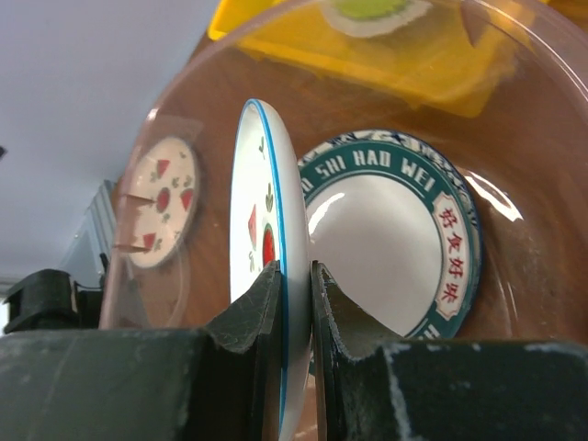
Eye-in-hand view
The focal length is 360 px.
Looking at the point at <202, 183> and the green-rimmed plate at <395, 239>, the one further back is the point at <202, 183>.
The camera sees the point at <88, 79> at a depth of 58.8 cm.
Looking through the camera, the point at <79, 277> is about 71.3 cm away.
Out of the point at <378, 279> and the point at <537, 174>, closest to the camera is the point at <537, 174>.
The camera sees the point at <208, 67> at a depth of 26.3 cm.
